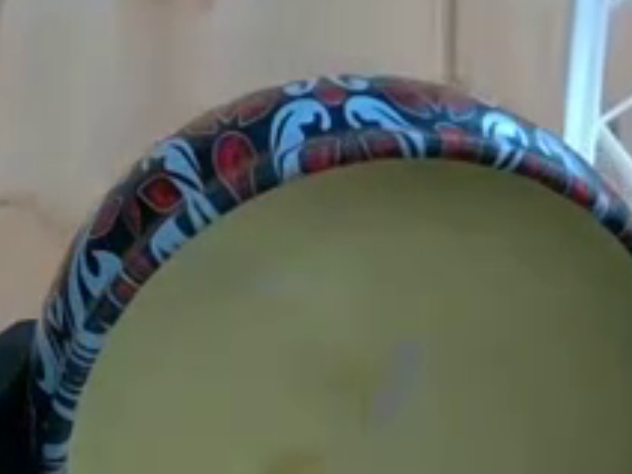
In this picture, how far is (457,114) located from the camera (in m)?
0.084

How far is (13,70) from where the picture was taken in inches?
15.22

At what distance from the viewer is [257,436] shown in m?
0.093

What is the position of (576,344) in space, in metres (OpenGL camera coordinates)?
(0.024, -0.010, -0.093)

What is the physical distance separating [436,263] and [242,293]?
0.059ft

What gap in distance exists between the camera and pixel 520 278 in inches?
3.56

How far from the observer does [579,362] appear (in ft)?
0.306

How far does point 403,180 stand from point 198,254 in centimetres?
1.9

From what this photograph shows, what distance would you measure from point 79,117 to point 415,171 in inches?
12.64

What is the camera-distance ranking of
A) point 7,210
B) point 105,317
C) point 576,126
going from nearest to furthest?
point 105,317
point 576,126
point 7,210

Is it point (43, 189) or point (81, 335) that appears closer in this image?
point (81, 335)

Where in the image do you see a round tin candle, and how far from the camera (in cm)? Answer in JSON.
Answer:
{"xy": [371, 406], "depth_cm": 9.5}

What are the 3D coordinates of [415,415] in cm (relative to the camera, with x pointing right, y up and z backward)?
(1.0, -1.7, -9.5)

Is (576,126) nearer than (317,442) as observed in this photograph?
No

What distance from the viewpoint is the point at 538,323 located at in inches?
3.63

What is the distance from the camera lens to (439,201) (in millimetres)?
87

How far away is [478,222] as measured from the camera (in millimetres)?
88

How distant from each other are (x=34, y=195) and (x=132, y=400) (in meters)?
0.304
